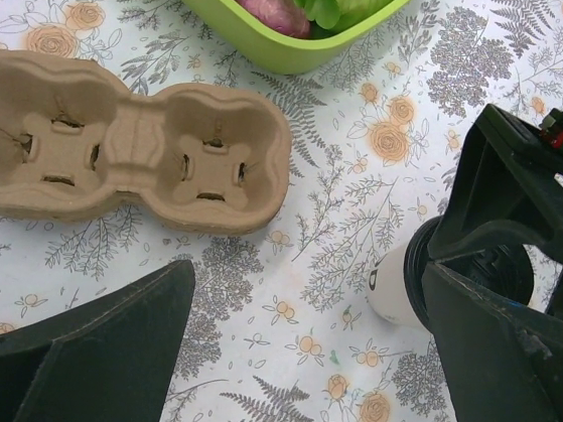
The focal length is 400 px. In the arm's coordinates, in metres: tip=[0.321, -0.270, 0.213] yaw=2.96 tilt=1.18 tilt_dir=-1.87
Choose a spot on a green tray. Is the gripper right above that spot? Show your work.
Green tray: pixel (283, 54)
Spot straight below the gripper: (246, 309)
Offset right in the picture ≈ 0.010 m
Offset up in the picture ≈ 0.198 m
Picture right, in the arm's axes = (cos(yaw), sin(yaw)) = (cos(2.96), sin(2.96)) = (-0.984, 0.181)
Picture up, in the arm's axes = (-sin(yaw), cos(yaw)) = (-0.181, -0.984)
Move = offset right × picture right + offset up × picture up = 0.010 × (-0.984, 0.181) + 0.198 × (-0.181, -0.984) = (-0.046, -0.193) m
New position = tip + move = (0.321, -0.270) + (-0.046, -0.193) = (0.275, -0.463) m
Distance to move = √((-0.046)² + (-0.193)²) = 0.198 m
Lined up (within 0.02 m)? 0.198 ≥ 0.02, so no
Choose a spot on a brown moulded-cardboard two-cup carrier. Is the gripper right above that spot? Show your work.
Brown moulded-cardboard two-cup carrier: pixel (200, 152)
Spot straight below the gripper: (246, 309)
Offset right in the picture ≈ -0.047 m
Offset up in the picture ≈ 0.119 m
Picture right, in the arm's axes = (cos(yaw), sin(yaw)) = (cos(2.96), sin(2.96)) = (-0.984, 0.181)
Picture up, in the arm's axes = (-sin(yaw), cos(yaw)) = (-0.181, -0.984)
Move = offset right × picture right + offset up × picture up = -0.047 × (-0.984, 0.181) + 0.119 × (-0.181, -0.984) = (0.025, -0.126) m
New position = tip + move = (0.321, -0.270) + (0.025, -0.126) = (0.346, -0.396) m
Distance to move = √(0.025² + (-0.126)²) = 0.128 m
Lined up (within 0.02 m)? 0.128 ≥ 0.02, so no
